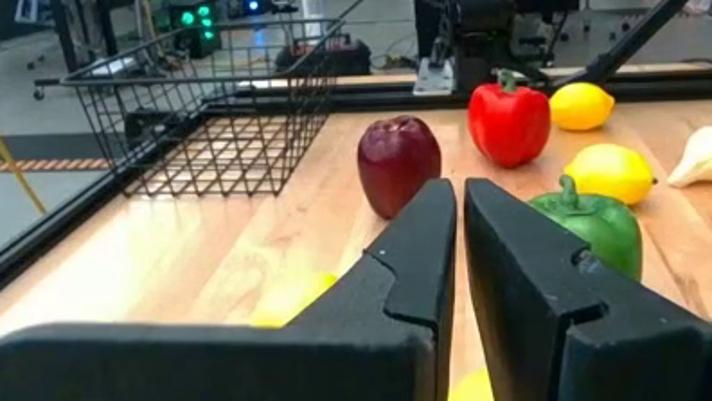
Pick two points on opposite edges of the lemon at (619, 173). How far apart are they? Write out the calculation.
True span ~ 6.5 cm
Endpoints: (570, 162), (650, 181)
Span in pixels = sqrt((650 - 570)**2 + (181 - 162)**2) = 82 px
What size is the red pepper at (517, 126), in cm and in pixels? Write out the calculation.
True span ~ 8.1 cm
Endpoints: (472, 98), (543, 143)
Span in pixels = sqrt((543 - 472)**2 + (143 - 98)**2) = 84 px
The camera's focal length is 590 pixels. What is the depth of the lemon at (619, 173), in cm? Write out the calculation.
Depth = focal length * true span / span in pixels = 590 * 6.5 / 82 = 46.8 cm
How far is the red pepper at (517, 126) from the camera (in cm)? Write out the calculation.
Depth = focal length * true span / span in pixels = 590 * 8.1 / 84 = 56.9 cm
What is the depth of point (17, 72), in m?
5.05
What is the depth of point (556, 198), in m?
0.35
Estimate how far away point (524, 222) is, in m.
0.09
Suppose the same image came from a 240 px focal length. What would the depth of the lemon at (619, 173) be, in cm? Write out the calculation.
Depth = focal length * true span / span in pixels = 240 * 6.5 / 82 = 19.0 cm
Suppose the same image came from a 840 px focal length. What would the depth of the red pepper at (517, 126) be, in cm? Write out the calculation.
Depth = focal length * true span / span in pixels = 840 * 8.1 / 84 = 81.0 cm
